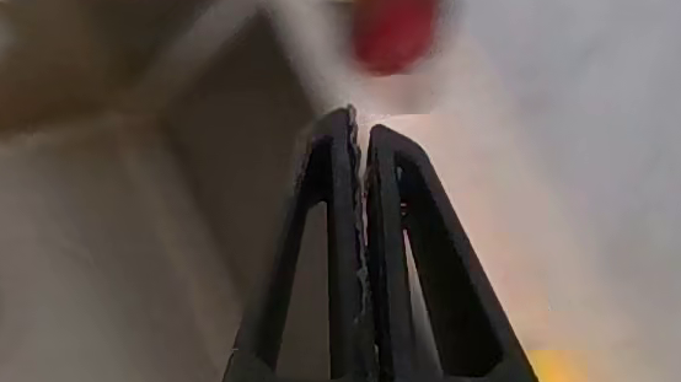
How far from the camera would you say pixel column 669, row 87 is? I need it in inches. About 22.9 in
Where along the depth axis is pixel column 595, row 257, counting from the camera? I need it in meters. About 0.641 m
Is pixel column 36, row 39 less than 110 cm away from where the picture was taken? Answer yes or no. Yes
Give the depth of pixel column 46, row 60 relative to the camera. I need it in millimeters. About 538 mm
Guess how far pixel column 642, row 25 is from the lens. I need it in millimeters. About 583 mm
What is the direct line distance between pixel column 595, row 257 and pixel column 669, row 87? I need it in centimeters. About 14.3 cm
